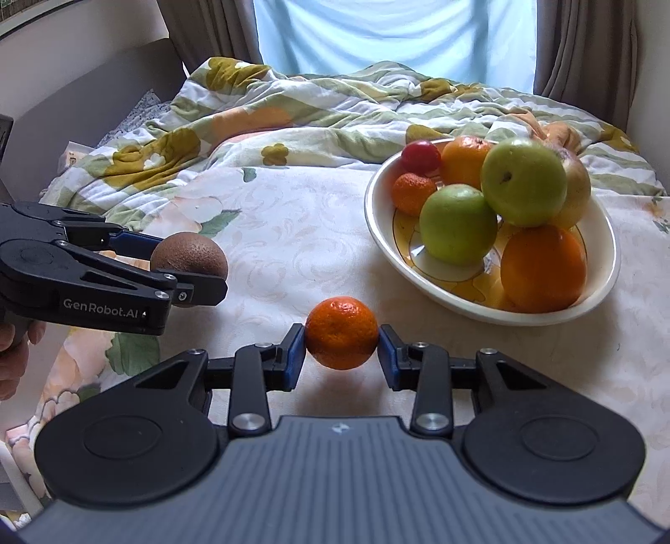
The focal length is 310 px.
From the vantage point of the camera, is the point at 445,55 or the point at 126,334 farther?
the point at 445,55

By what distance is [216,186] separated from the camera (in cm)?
32.4

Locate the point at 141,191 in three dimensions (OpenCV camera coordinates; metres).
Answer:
(-0.541, -0.181, 0.721)

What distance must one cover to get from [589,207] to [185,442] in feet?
0.936

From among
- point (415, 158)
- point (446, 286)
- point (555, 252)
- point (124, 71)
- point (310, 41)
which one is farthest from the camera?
point (310, 41)

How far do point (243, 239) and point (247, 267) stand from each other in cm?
3.4

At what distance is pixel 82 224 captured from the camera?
0.500ft

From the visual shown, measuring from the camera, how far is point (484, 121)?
28.08 inches

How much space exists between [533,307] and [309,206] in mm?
199

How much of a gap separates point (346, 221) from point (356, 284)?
0.067 meters

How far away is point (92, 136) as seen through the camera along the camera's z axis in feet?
2.828

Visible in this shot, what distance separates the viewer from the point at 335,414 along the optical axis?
0.151m

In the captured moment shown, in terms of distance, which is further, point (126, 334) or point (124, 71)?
point (124, 71)

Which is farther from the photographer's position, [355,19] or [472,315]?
[355,19]

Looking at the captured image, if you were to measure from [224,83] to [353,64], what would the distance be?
68.3 cm

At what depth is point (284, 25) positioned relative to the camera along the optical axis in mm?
1194

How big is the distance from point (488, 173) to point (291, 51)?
1.527 meters

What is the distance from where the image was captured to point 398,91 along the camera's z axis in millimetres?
895

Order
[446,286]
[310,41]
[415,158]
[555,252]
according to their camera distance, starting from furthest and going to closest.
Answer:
[310,41]
[415,158]
[446,286]
[555,252]

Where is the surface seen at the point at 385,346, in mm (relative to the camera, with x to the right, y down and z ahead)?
(17, 33, 111)

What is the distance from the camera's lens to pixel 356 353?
0.398 feet

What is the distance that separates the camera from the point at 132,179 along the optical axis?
0.733 m

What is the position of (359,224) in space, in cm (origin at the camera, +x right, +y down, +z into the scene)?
(1.7, -2.6, 25.0)
